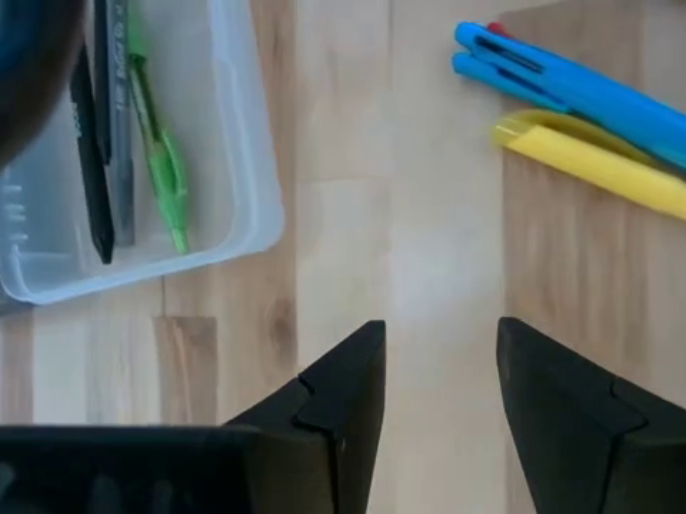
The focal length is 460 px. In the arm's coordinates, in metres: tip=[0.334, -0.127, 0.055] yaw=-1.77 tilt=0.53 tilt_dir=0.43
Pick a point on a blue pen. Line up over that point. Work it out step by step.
Blue pen: pixel (515, 66)
Going straight down, the gripper lands at: (487, 325)
Error right in the picture ≈ 0.014 m
Error up in the picture ≈ 0.088 m
Picture right, in the arm's axes = (cos(yaw), sin(yaw)) = (cos(-1.77), sin(-1.77)) = (-0.198, -0.980)
Picture up, in the arm's axes = (-sin(yaw), cos(yaw)) = (0.980, -0.198)
Move = error right * picture right + error up * picture up = 0.014 * (-0.198, -0.980) + 0.088 * (0.980, -0.198) = (0.083, -0.031) m
New position = tip + move = (0.334, -0.127) + (0.083, -0.031) = (0.417, -0.158) m
Length of the move = sqrt(0.083^2 + (-0.031)^2) = 0.089 m
Already lined up (within 0.02 m)? 0.089 >= 0.02, so no
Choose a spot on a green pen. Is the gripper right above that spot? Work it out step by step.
Green pen: pixel (165, 163)
Going straight down, the gripper lands at: (487, 325)
Error right in the picture ≈ -0.143 m
Error up in the picture ≈ 0.071 m
Picture right, in the arm's axes = (cos(yaw), sin(yaw)) = (cos(-1.77), sin(-1.77)) = (-0.198, -0.980)
Picture up, in the arm's axes = (-sin(yaw), cos(yaw)) = (0.980, -0.198)
Move = error right * picture right + error up * picture up = -0.143 * (-0.198, -0.980) + 0.071 * (0.980, -0.198) = (0.098, 0.126) m
New position = tip + move = (0.334, -0.127) + (0.098, 0.126) = (0.432, -0.001) m
Length of the move = sqrt(0.098^2 + 0.126^2) = 0.160 m
Lined up (within 0.02 m)? 0.160 >= 0.02, so no
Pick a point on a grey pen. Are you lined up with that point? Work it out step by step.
Grey pen: pixel (117, 69)
Going straight down, the gripper lands at: (487, 325)
Error right in the picture ≈ -0.167 m
Error up in the picture ≈ 0.117 m
Picture right, in the arm's axes = (cos(yaw), sin(yaw)) = (cos(-1.77), sin(-1.77)) = (-0.198, -0.980)
Picture up, in the arm's axes = (-sin(yaw), cos(yaw)) = (0.980, -0.198)
Move = error right * picture right + error up * picture up = -0.167 * (-0.198, -0.980) + 0.117 * (0.980, -0.198) = (0.148, 0.140) m
New position = tip + move = (0.334, -0.127) + (0.148, 0.140) = (0.482, 0.013) m
Length of the move = sqrt(0.148^2 + 0.140^2) = 0.204 m
Lined up (within 0.02 m)? 0.204 >= 0.02, so no
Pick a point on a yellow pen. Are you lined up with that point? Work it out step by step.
Yellow pen: pixel (606, 163)
Going straight down, the gripper lands at: (487, 325)
Error right in the picture ≈ 0.041 m
Error up in the picture ≈ 0.053 m
Picture right, in the arm's axes = (cos(yaw), sin(yaw)) = (cos(-1.77), sin(-1.77)) = (-0.198, -0.980)
Picture up, in the arm's axes = (-sin(yaw), cos(yaw)) = (0.980, -0.198)
Move = error right * picture right + error up * picture up = 0.041 * (-0.198, -0.980) + 0.053 * (0.980, -0.198) = (0.044, -0.051) m
New position = tip + move = (0.334, -0.127) + (0.044, -0.051) = (0.378, -0.178) m
Length of the move = sqrt(0.044^2 + (-0.051)^2) = 0.067 m
Lined up (within 0.02 m)? 0.067 >= 0.02, so no
